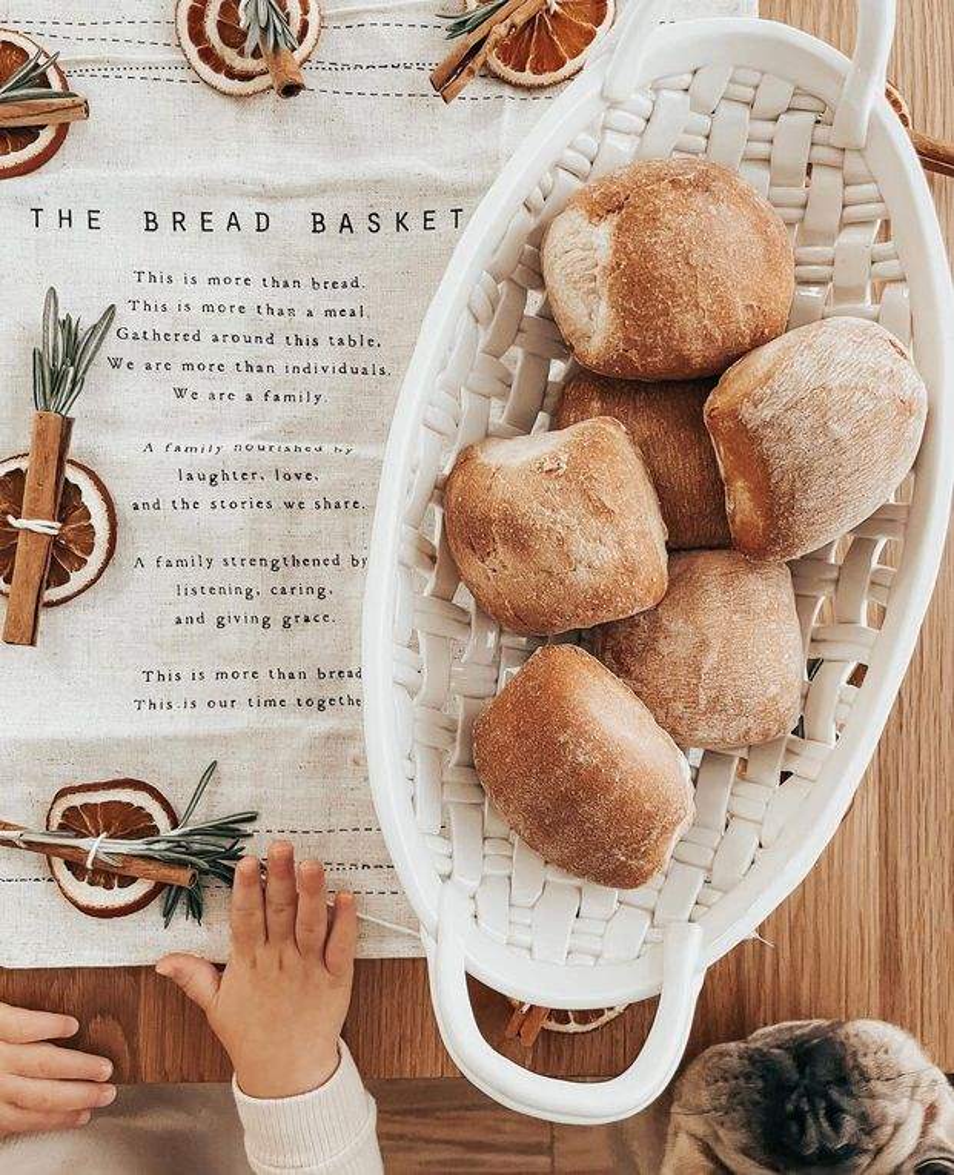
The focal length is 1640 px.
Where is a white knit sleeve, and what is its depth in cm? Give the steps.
Location: (314, 1128)
Endpoints: (246, 1135), (375, 1120)
Apparent size = √((375 - 246)² + (1135 - 1120)²) = 130 px
Actual size ≈ 6.1 cm
Depth = focal length × actual size / apparent size = 1640 × 6.1 / 130 = 77.0 cm
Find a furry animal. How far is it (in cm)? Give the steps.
Location: (811, 1106)
Endpoints: (670, 1115), (953, 1100)
Apparent size = √((953 - 670)² + (1115 - 1100)²) = 283 px
Actual size ≈ 12.8 cm
Depth = focal length × actual size / apparent size = 1640 × 12.8 / 283 = 74.2 cm
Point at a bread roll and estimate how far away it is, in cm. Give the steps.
Location: (669, 269)
Endpoints: (546, 281), (791, 260)
Apparent size = √((791 - 546)² + (281 - 260)²) = 246 px
Actual size ≈ 9.5 cm
Depth = focal length × actual size / apparent size = 1640 × 9.5 / 246 = 63.3 cm
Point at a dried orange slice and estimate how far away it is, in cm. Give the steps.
Location: (117, 825)
Endpoints: (97, 917), (117, 779)
Apparent size = √((117 - 97)² + (917 - 779)²) = 139 px
Actual size ≈ 6.4 cm
Depth = focal length × actual size / apparent size = 1640 × 6.4 / 139 = 75.5 cm
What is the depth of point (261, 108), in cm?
74.3
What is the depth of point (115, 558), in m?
0.747
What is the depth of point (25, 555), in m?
0.726
